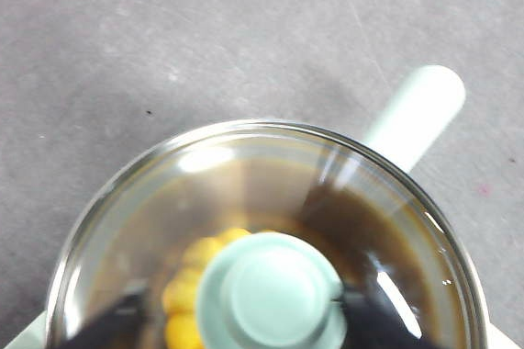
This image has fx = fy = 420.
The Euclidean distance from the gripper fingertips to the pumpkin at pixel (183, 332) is 4.6 cm.
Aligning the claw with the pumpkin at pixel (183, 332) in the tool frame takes 2.4 cm left and 3.1 cm down.
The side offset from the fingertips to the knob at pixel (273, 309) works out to 0.7 cm right.
